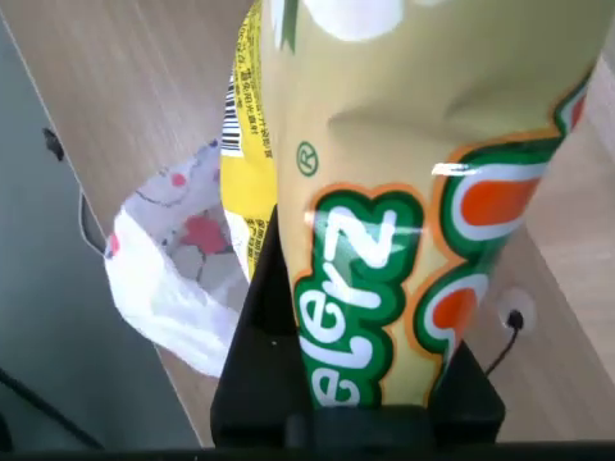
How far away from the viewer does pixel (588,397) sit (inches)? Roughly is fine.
21 in.

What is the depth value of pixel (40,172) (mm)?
980 mm.

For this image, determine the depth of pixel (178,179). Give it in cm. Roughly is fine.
34 cm.

